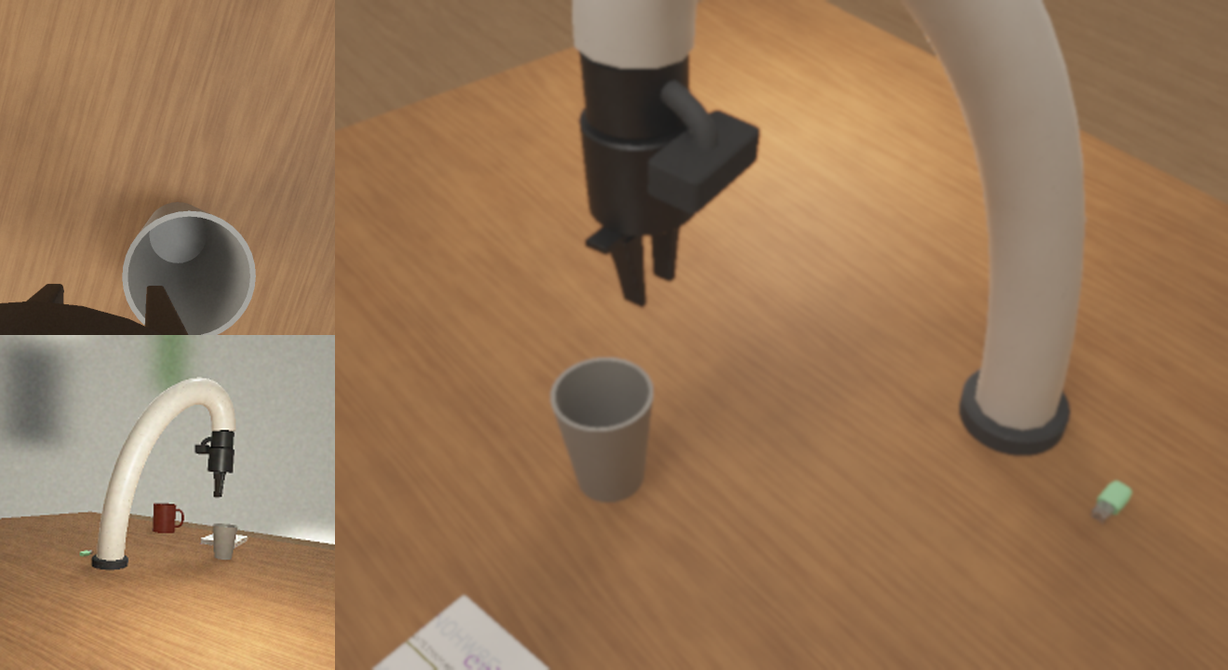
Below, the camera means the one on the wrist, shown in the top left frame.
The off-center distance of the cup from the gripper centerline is 4.4 cm to the right.
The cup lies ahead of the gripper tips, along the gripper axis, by 15.8 cm.
